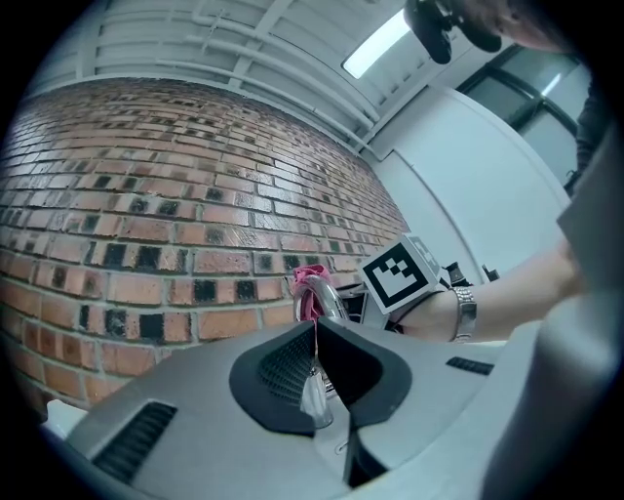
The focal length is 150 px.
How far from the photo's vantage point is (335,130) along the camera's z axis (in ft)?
5.031

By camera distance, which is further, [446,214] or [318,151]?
[446,214]

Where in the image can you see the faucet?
(327, 301)

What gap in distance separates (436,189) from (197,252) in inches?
66.66

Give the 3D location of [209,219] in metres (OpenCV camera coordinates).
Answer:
(-0.236, -0.067, 0.289)

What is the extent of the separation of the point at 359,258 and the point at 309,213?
255mm

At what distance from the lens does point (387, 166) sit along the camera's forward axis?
1.474 m

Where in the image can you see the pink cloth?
[308, 306]

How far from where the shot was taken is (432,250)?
1.123m

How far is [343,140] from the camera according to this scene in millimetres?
1676

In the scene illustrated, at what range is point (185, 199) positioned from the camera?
0.270m

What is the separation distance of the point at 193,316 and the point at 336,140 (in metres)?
1.757

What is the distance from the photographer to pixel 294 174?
56.4 centimetres

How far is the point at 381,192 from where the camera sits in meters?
1.268

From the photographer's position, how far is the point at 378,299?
0.145m

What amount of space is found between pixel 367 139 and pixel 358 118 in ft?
0.988

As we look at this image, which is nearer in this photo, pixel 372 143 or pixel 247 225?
pixel 247 225

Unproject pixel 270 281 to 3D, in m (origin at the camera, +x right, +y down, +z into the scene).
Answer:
(-0.095, 0.074, 0.316)

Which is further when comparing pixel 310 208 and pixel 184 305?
pixel 310 208
